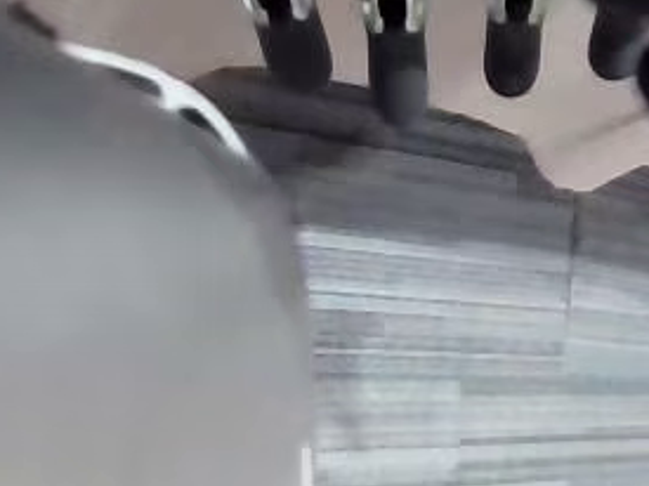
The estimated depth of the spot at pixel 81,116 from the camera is 13 centimetres.
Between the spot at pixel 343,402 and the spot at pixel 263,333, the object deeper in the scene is the spot at pixel 343,402.
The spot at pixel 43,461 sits 11 centimetres from the camera.
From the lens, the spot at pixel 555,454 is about 63 centimetres away.
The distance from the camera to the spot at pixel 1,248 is 11 centimetres.
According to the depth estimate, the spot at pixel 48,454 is 11 centimetres from the camera.
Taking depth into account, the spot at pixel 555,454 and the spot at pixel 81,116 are 60 centimetres apart.
